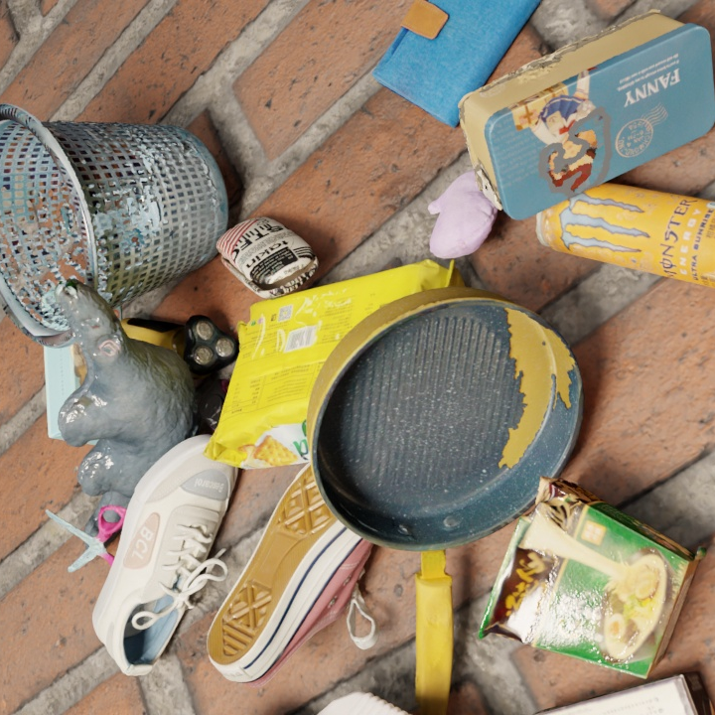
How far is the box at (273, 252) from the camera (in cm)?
85.9
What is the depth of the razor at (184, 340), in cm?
94.9
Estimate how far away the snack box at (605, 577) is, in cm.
60.7
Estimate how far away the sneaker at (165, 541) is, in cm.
85.4
